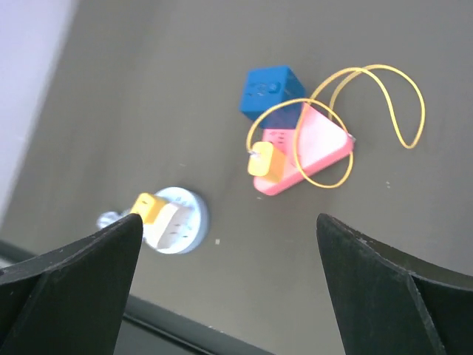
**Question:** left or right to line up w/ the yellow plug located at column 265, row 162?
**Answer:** Right

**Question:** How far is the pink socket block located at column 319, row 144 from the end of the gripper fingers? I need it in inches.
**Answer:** 9.8 inches

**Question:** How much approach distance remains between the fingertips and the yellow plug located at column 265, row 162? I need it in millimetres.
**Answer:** 163 millimetres

